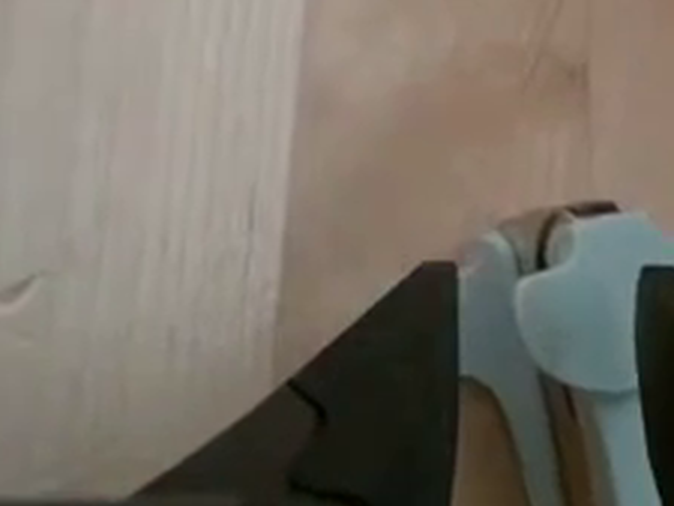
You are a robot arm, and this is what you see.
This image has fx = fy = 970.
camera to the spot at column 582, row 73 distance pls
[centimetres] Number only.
15.2
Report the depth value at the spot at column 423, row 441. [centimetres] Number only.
7.9
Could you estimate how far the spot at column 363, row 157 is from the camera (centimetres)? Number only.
13.7
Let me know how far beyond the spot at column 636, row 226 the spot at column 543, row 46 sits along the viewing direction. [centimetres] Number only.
3.0
